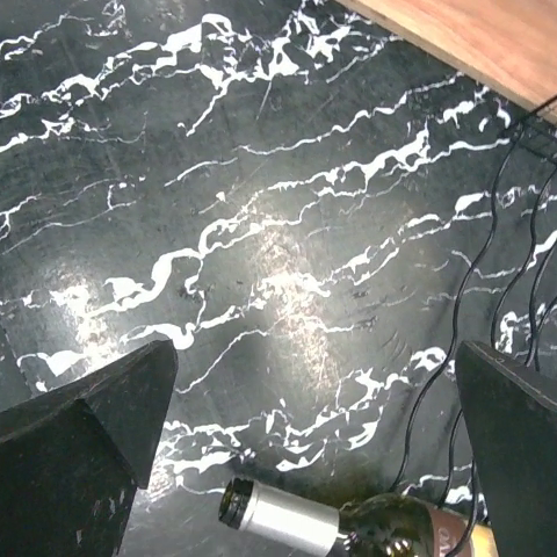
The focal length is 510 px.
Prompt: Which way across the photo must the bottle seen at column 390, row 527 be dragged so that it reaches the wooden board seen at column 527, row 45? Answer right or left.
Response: right

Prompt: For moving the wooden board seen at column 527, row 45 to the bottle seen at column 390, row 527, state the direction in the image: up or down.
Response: down

